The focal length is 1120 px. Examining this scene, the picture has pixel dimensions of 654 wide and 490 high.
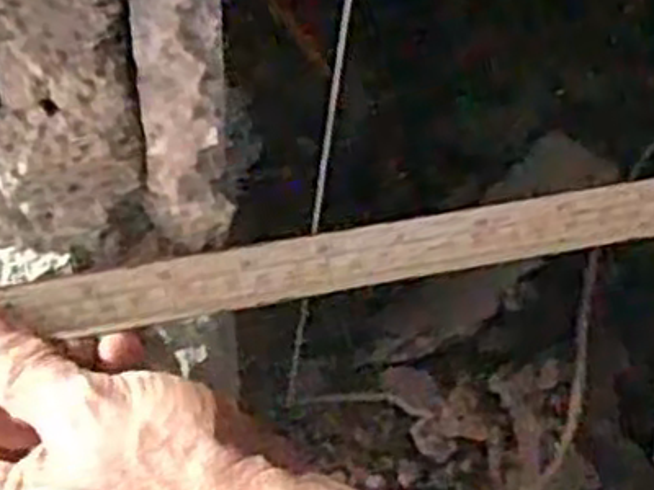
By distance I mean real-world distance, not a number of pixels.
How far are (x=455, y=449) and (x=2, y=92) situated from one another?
373 millimetres

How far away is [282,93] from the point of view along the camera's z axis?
0.617 metres

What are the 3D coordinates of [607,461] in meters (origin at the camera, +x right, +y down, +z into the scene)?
(0.148, 0.116, 0.598)

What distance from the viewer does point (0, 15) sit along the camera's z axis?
25.8 centimetres

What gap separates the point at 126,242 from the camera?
1.209ft

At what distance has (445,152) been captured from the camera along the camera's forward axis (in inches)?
27.98

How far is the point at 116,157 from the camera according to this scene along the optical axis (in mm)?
324

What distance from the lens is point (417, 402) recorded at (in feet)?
2.026

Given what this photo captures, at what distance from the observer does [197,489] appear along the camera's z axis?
11.80 inches

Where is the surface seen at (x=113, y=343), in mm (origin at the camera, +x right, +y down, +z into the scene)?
(-69, 32, 355)

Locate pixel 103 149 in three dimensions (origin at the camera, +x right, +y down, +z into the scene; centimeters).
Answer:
(-6.4, -2.7, 32.0)

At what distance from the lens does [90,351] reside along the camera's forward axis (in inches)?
13.98

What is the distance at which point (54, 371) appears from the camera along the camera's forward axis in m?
0.327
